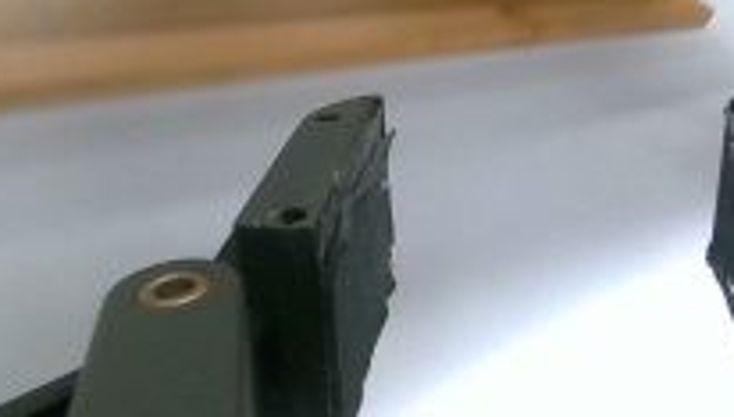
Check which of the spot at [151, 368] and the spot at [83, 44] is farther from the camera.
spot at [83, 44]
Check which of the spot at [579, 276] and the spot at [51, 251] is farther from the camera.
spot at [579, 276]
Check which of the spot at [721, 322] and the spot at [671, 105] is farther from the camera.
spot at [671, 105]
i need the depth for the spot at [603, 269]
(in cm) Number only.
27.2
